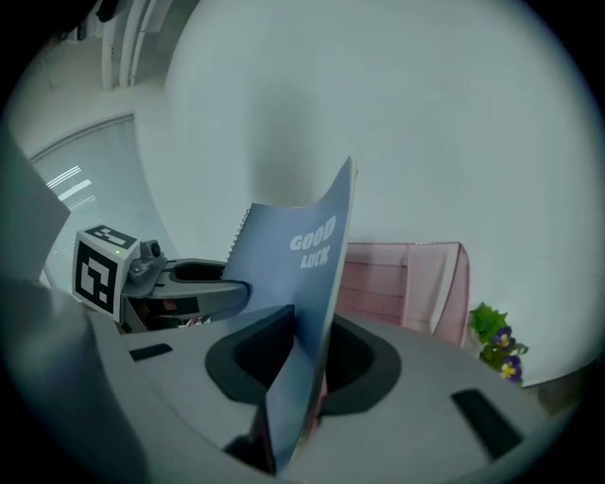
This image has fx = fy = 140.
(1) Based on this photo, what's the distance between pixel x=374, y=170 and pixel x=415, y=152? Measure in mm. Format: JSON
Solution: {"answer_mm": 78}
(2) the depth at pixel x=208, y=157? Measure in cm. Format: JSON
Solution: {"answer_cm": 45.9}
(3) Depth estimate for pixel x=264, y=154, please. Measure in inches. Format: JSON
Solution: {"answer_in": 13.6}
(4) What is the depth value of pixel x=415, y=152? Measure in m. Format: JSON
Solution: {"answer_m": 0.178}
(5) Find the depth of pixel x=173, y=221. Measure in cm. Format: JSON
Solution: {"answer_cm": 81.9}
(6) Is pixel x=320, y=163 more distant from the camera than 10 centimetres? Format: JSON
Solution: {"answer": true}
